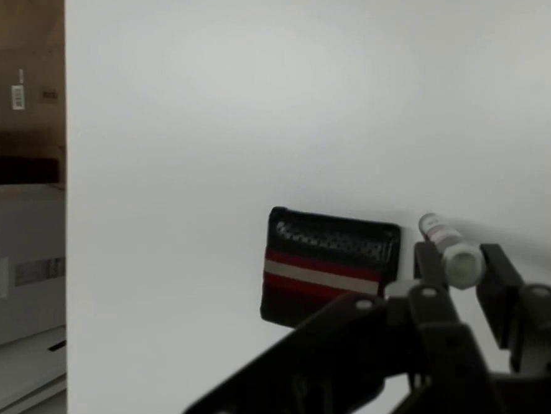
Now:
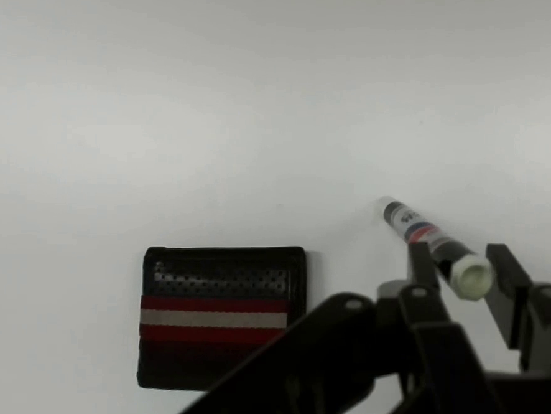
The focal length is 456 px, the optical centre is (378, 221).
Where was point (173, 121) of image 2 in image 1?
[297, 95]
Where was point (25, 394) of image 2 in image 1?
[185, 303]
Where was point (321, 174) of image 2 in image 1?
[421, 158]
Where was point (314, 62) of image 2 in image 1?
[426, 47]
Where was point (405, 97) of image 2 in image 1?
[513, 88]
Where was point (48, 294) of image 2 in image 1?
[200, 231]
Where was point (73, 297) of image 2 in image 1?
[217, 236]
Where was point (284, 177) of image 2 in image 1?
[388, 157]
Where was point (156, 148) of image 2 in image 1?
[282, 119]
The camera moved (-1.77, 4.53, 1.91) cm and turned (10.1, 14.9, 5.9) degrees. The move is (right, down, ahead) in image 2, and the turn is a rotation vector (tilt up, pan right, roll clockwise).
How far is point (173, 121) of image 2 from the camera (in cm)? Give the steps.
In image 1: (297, 95)
Lens distortion: small
Corrected for the turn = (297, 95) rotated by (-10.1, -14.9, -5.9) degrees = (161, 187)
Parallax in y = 187 - 121 = 66 px
Pixels from centre = 187 - 221 = -34 px
Depth = (focal length * move down - pixels from centre * move ahead) / parallax = (456 * 4.53 - (-34) * 1.91) / 66 = (2065.68 - (-64.94)) / 66 = 2130.62 / 66 = 32.3 cm
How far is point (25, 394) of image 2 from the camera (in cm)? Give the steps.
In image 1: (185, 303)
Lens distortion: small
Corrected for the turn = (185, 303) rotated by (-10.1, -14.9, -5.9) degrees = (23, 444)
Parallax in y = 444 - 394 = 50 px
Pixels from centre = 444 - 221 = 223 px
Depth = (focal length * move down - pixels from centre * move ahead) / parallax = (456 * 4.53 - 223 * 1.91) / 50 = (2065.68 - 425.93) / 50 = 1639.75 / 50 = 32.8 cm
